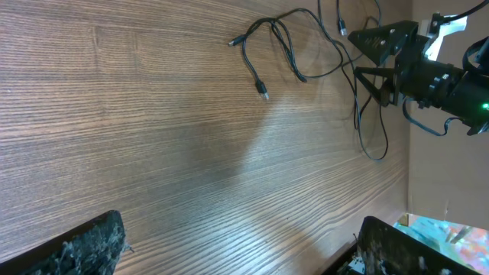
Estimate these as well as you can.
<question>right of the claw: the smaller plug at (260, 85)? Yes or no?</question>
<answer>Yes.</answer>
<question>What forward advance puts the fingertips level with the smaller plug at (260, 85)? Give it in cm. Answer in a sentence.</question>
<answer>Along the tool axis, the smaller plug at (260, 85) sits beyond the tool tip by 29.1 cm.</answer>
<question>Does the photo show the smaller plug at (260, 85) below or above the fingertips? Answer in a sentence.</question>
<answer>In the photo, the smaller plug at (260, 85) is above the fingertips.</answer>
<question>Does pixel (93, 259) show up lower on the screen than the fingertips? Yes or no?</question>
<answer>Yes.</answer>
